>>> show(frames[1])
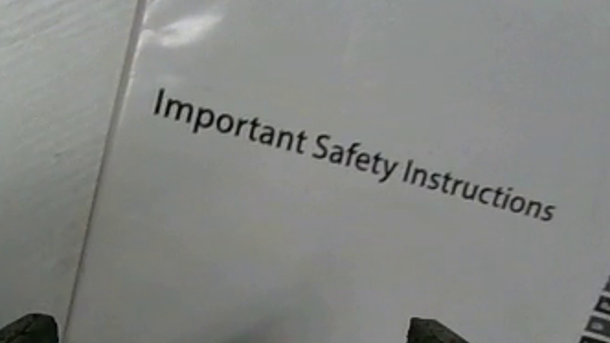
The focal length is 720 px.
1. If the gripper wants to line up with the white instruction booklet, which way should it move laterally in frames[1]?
right
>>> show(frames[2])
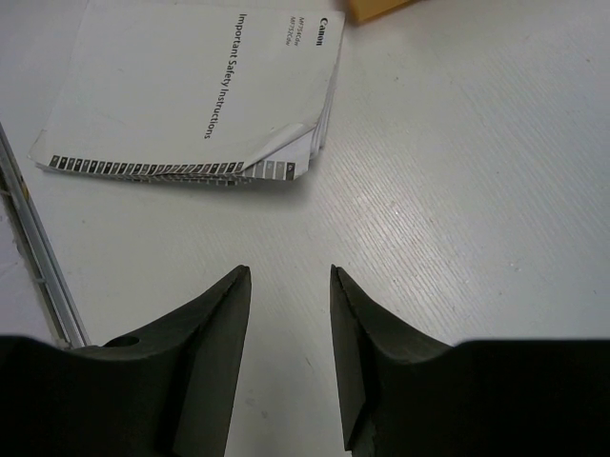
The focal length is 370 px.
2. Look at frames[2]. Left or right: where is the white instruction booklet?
left
